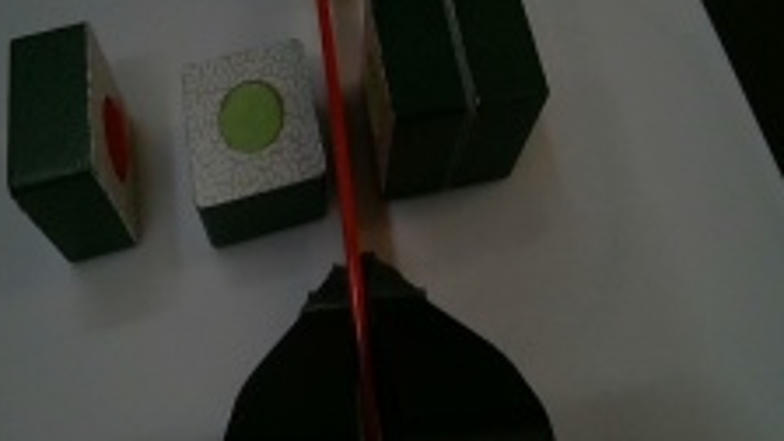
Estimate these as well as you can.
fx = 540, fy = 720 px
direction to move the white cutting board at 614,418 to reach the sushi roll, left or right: left
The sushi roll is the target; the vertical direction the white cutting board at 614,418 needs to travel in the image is up.
